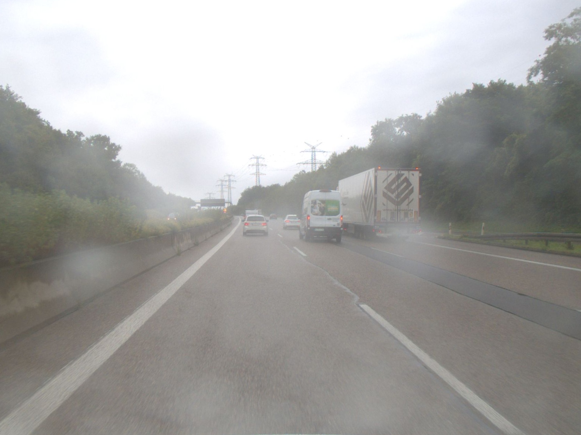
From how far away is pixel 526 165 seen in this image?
53.7 m

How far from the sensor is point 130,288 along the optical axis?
12010mm

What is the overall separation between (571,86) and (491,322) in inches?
1650

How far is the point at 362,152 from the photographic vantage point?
3211cm

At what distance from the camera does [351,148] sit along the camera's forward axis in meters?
32.2

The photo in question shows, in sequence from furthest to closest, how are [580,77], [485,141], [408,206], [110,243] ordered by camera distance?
[485,141] > [580,77] > [408,206] > [110,243]

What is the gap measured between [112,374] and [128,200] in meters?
10.0

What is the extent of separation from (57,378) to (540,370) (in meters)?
4.74

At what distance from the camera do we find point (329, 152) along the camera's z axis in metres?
32.0

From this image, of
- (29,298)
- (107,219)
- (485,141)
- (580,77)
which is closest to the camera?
(29,298)

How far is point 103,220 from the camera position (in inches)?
457

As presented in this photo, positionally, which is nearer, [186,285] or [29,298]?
[29,298]

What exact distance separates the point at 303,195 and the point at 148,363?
25.6 metres

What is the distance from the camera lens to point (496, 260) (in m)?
20.5

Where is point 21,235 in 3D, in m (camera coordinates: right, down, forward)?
(-3.25, 0.21, 7.14)

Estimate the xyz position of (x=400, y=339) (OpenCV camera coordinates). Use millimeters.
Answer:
(1373, 1445, 7518)

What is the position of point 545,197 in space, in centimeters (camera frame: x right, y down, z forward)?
(2105, -156, 5005)

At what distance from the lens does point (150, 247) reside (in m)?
16.7

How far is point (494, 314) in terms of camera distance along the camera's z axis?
946cm

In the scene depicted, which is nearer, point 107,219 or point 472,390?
point 472,390

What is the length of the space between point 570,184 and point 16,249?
47925 millimetres

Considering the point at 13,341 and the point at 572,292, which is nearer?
the point at 13,341

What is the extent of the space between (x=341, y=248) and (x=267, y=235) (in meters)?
8.70
